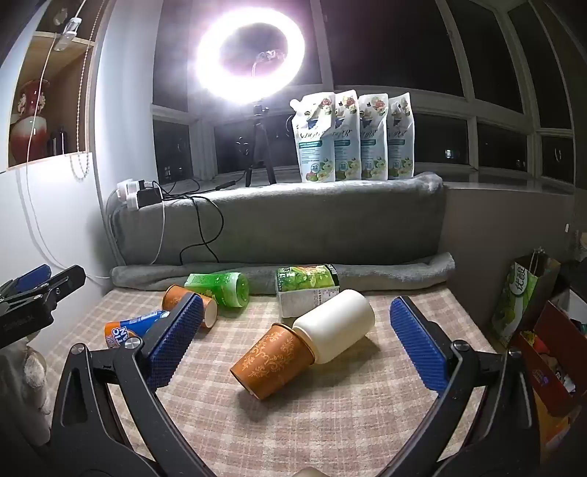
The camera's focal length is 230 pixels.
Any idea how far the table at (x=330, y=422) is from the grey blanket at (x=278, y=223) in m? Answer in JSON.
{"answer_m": 0.344}

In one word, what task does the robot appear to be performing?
Grasping

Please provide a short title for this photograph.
Robot Gripper Before a Cloth-Covered Surface

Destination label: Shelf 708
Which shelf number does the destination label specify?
The destination label specifies shelf 708.

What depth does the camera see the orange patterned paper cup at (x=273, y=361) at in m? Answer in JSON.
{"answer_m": 0.214}

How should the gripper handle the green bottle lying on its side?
It should grip the bottle gently around its body so that it is neither crushed nor sent rolling.

